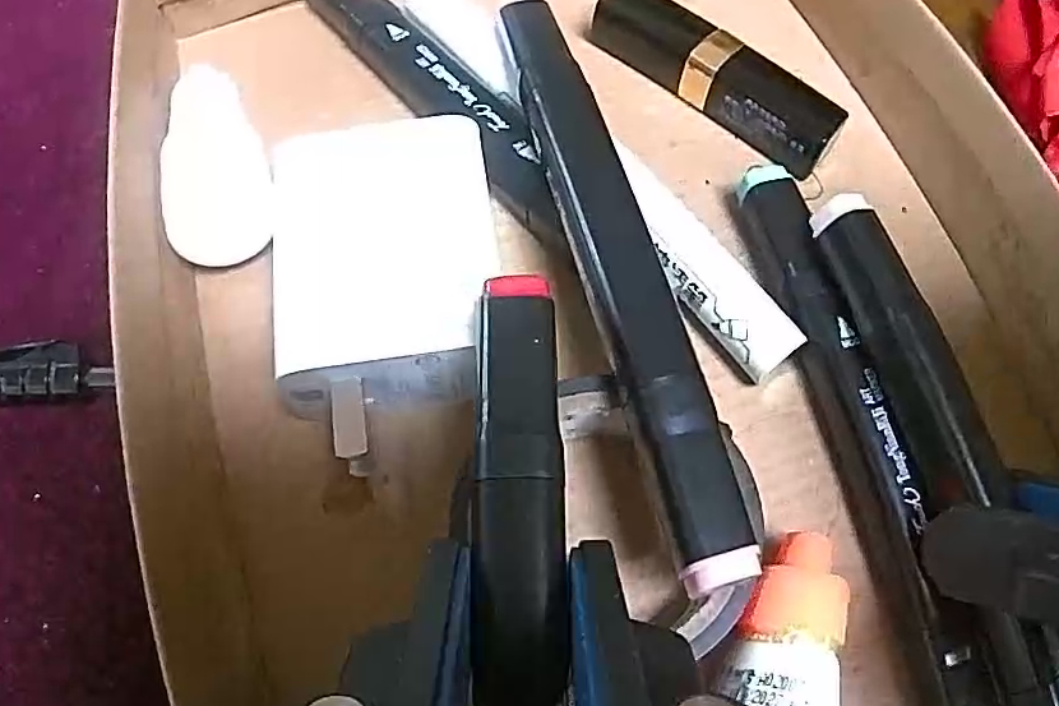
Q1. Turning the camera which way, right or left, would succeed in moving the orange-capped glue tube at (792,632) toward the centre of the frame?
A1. right

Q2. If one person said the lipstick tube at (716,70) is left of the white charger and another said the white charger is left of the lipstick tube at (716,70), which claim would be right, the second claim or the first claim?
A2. the second claim

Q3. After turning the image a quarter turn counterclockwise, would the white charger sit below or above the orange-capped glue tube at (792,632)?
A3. below

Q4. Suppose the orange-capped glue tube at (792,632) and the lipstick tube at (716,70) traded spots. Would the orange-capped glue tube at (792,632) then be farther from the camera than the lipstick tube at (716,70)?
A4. yes

